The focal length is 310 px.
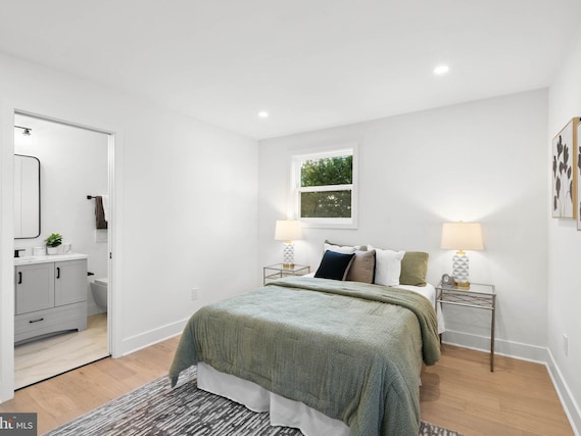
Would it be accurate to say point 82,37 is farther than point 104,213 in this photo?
No

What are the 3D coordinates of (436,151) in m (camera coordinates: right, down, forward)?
(1.58, -0.72, 3.34)

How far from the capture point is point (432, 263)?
333 centimetres

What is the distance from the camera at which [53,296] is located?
3449 mm

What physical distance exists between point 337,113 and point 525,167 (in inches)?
75.6

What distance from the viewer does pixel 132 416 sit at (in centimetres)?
205

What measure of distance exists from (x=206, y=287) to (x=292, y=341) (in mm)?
2319

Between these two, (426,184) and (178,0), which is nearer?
(178,0)

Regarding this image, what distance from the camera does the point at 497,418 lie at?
2043 mm

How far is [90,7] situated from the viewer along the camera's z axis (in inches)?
70.2

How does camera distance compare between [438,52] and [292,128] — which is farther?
[292,128]

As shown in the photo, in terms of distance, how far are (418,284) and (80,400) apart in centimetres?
299

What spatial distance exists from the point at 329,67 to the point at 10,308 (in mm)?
3017

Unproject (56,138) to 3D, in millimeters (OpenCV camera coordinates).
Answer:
(-3011, -1027, 4030)

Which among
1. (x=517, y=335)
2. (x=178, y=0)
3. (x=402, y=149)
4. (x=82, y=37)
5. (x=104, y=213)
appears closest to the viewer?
(x=178, y=0)

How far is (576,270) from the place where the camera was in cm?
195

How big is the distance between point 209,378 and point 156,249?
1550mm

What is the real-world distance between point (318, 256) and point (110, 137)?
2719 mm

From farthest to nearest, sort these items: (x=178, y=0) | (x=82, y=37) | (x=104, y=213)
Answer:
(x=104, y=213) > (x=82, y=37) > (x=178, y=0)

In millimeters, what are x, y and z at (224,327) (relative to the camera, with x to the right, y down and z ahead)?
(-461, 760, 2168)

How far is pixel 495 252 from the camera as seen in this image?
3.03m

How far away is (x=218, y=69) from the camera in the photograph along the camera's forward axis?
252 centimetres

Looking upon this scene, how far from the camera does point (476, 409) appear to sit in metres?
2.13
